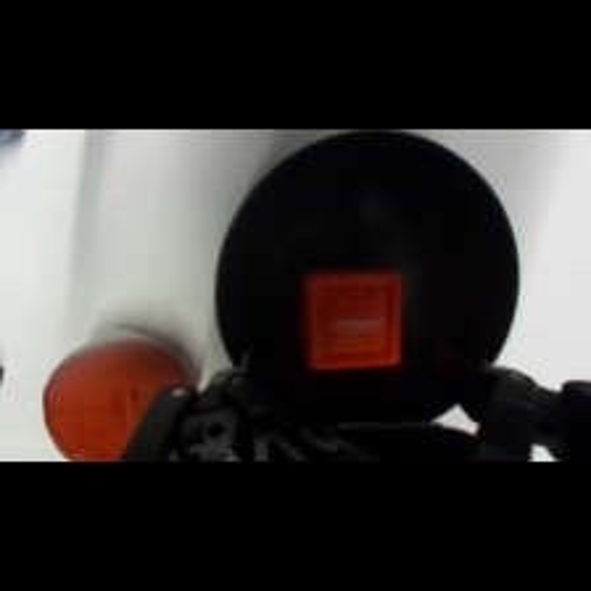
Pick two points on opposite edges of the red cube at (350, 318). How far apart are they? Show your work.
True size ~ 5.4 cm
Edges: (350, 273), (350, 368)
Size in the image = 368 - 273 = 95 px
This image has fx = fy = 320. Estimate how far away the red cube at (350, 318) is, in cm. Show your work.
Distance = focal length * true size / size in the image = 320 * 5.4 / 95 = 18.2 cm
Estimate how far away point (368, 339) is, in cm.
18.0
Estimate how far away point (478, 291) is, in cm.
19.9
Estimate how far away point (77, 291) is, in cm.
21.6
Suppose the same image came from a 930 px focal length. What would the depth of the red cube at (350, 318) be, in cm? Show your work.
Distance = focal length * true size / size in the image = 930 * 5.4 / 95 = 52.9 cm
